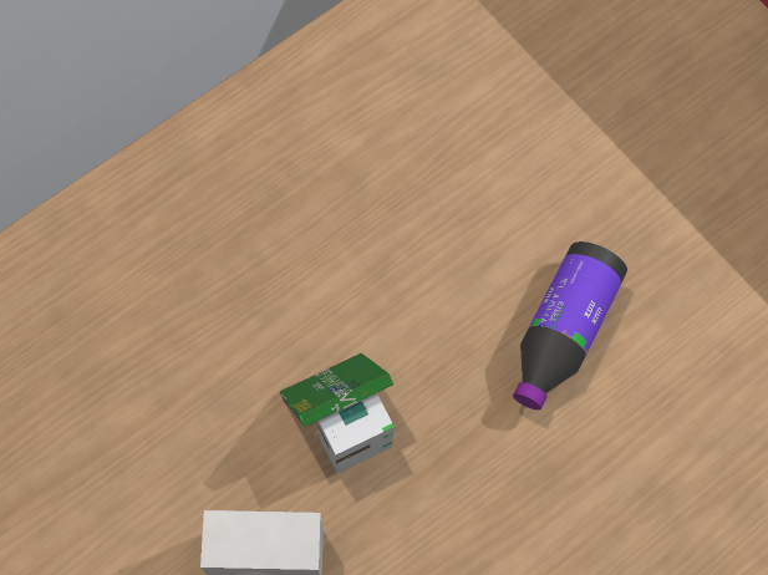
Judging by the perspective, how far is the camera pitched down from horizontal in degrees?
69
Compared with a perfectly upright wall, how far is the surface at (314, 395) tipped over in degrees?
31
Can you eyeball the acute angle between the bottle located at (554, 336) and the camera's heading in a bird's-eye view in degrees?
25
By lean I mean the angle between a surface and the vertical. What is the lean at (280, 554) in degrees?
90
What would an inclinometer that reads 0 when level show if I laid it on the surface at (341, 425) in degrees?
0
